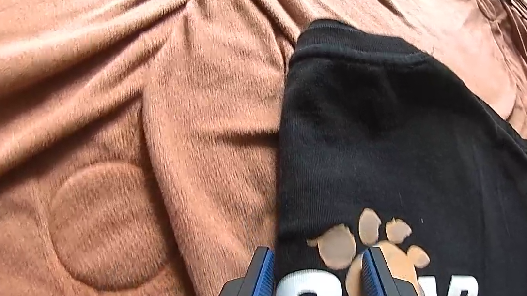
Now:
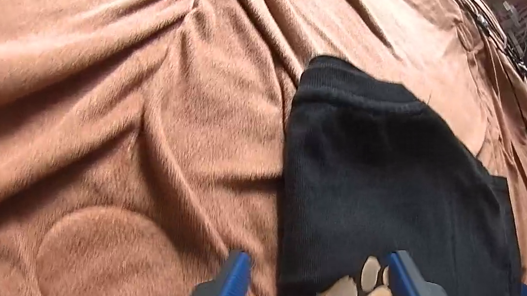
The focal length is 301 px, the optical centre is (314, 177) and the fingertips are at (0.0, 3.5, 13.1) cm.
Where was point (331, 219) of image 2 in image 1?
[325, 168]
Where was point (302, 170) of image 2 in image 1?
[292, 121]
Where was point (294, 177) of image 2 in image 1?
[285, 128]
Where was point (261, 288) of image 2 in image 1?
[260, 240]
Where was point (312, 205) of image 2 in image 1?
[302, 154]
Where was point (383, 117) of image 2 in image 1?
[382, 68]
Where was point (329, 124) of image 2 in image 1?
[322, 77]
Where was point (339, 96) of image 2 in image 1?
[331, 50]
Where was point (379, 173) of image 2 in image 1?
[383, 126]
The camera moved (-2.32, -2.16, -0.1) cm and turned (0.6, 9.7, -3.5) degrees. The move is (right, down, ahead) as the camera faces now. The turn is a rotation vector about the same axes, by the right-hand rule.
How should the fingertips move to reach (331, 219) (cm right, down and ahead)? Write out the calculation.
In image 1: (325, 168)
Lens distortion: small
With the camera's turn undone = (325, 168) rotated by (-0.6, -9.7, 3.5) degrees = (274, 170)
Parallax in x = 274 − 331 = -57 px
Pixels from centre = 274 − 314 = -40 px
Depth = (focal length × move right − pixels from centre × move ahead) / parallax = (301 × (-2.32) − (-40) × (-0.1)) / (-57) = (-698.32 − 4) / (-57) = -702.32 / (-57) = 12.3 cm
Right of the camera = (x − centre x) × depth / focal length = (331 − 314) × 12.3 / 301 = 0.7 cm
Down from the camera = (y − centre y) × depth / focal length = (219 − 177) × 12.3 / 301 = 1.7 cm
Offset = (right, down, depth) − fingertips = (0.7, 1.7, 12.3) − (0.0, 3.5, 13.1) = (0.7, -1.8, -0.8) cm
Would closing now pinch that exact spot? no
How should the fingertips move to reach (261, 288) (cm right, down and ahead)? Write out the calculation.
In image 1: (260, 240)
Lens distortion: small
With the camera's turn undone = (260, 240) rotated by (-0.6, -9.7, 3.5) degrees = (201, 241)
Parallax in x = 201 − 261 = -60 px
Pixels from centre = 201 − 314 = -113 px
Depth = (focal length × move right − pixels from centre × move ahead) / parallax = (301 × (-2.32) − (-113) × (-0.1)) / (-60) = (-698.32 − 11.3) / (-60) = -709.62 / (-60) = 11.8 cm
Right of the camera ≈ -2.2 cm
Down from the camera ≈ 4.6 cm
Offset = (right, down, depth) − fingertips = (-2.2, 4.6, 11.8) − (0.0, 3.5, 13.1) = (-2.2, 1.1, -1.3) cm
Would closing now pinch that exact spot? maybe
